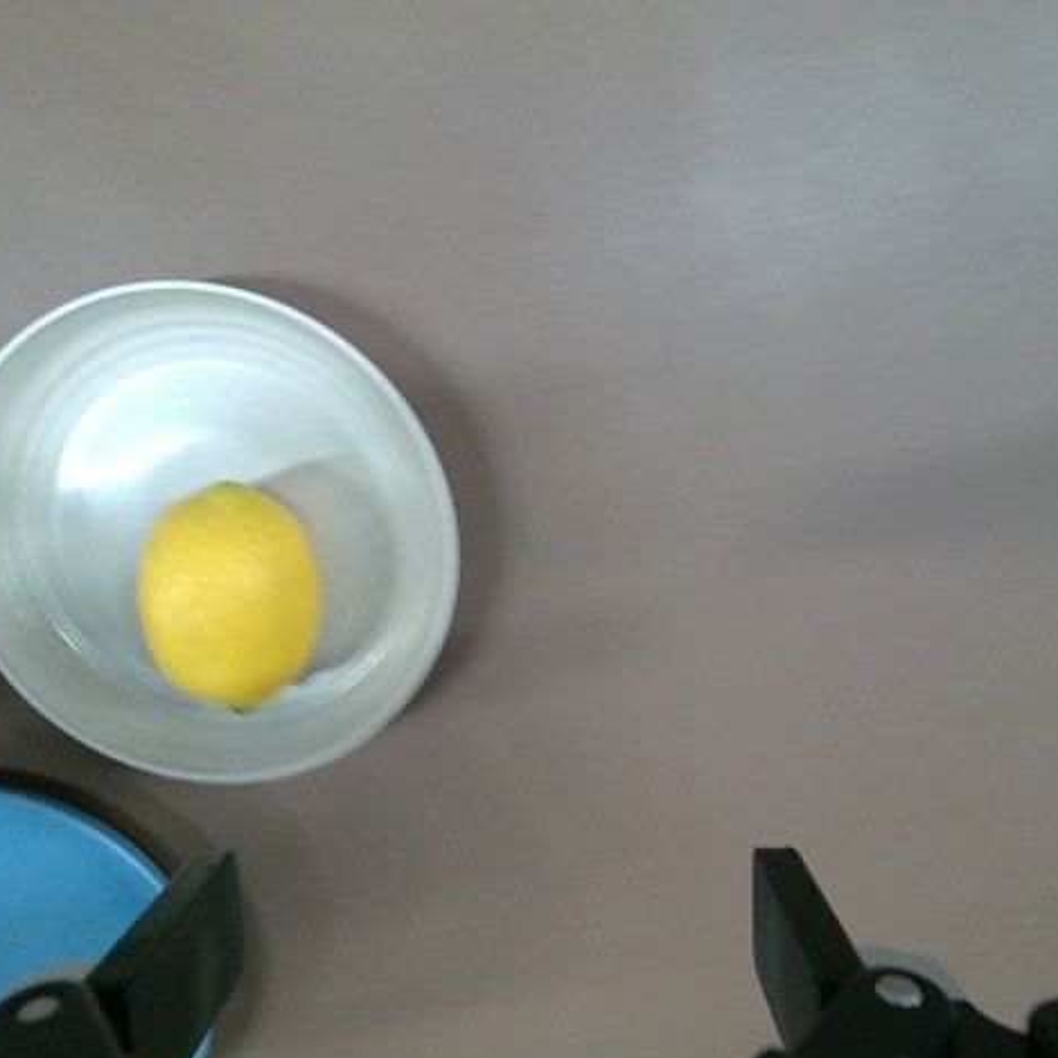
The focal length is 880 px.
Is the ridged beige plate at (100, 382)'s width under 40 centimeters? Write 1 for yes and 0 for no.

1

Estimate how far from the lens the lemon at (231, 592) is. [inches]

11

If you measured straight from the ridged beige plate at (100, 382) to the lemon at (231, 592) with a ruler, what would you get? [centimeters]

10

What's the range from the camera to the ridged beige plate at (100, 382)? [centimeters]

32

